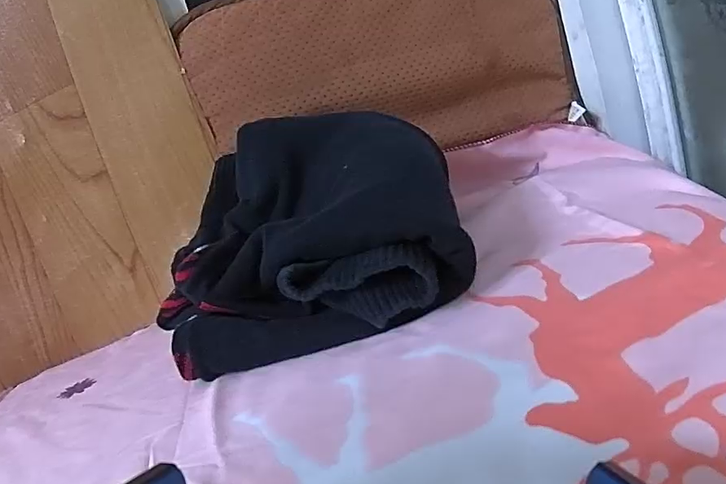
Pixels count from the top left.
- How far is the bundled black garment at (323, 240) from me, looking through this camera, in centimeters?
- From the lens, the bundled black garment at (323, 240) is about 30.2 centimeters away.
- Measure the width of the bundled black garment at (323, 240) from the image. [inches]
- The real width of the bundled black garment at (323, 240) is roughly 6.3 inches.
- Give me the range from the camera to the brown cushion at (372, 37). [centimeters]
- The camera sees the brown cushion at (372, 37) at a depth of 45.6 centimeters.
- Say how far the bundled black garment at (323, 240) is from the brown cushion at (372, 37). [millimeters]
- The actual distance between the bundled black garment at (323, 240) and the brown cushion at (372, 37) is close to 249 millimeters.
